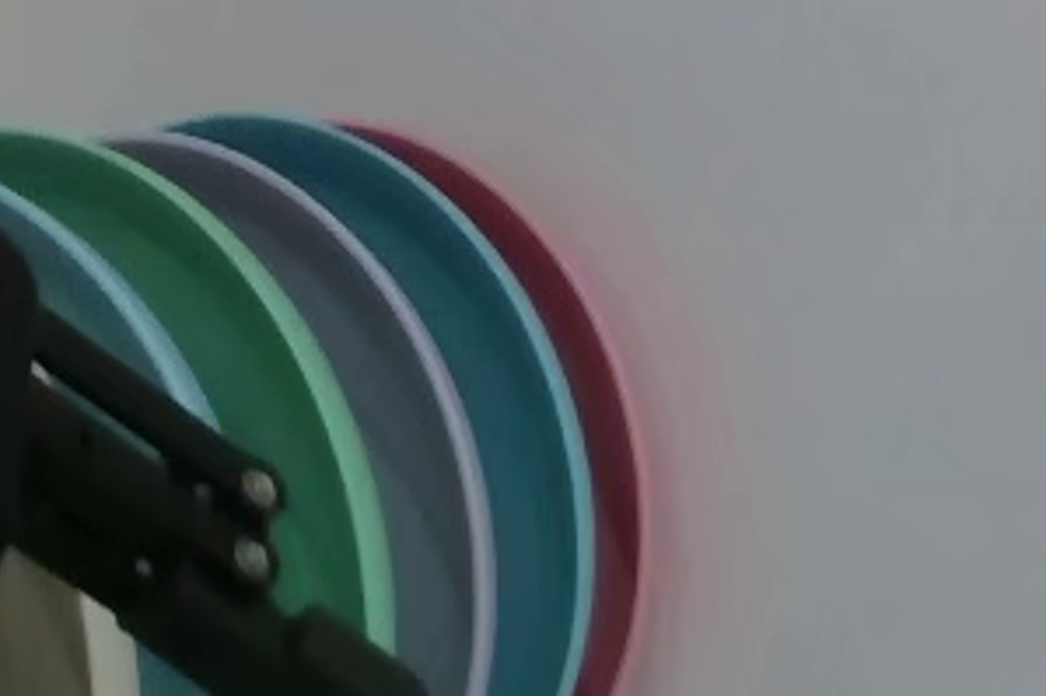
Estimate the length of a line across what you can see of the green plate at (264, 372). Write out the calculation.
Actual span ≈ 11.6 cm
Opposite edges: (34, 134), (390, 580)
Span in pixels = √((390 − 34)² + (580 − 134)²) = 571 px
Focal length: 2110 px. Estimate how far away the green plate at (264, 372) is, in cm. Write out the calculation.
Depth = focal length × actual span / span in pixels = 2110 × 11.6 / 571 = 42.9 cm
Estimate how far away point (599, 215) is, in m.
0.49
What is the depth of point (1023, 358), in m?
0.44
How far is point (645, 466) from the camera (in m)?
0.49
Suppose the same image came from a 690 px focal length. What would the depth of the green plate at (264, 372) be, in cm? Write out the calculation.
Depth = focal length × actual span / span in pixels = 690 × 11.6 / 571 = 14.0 cm
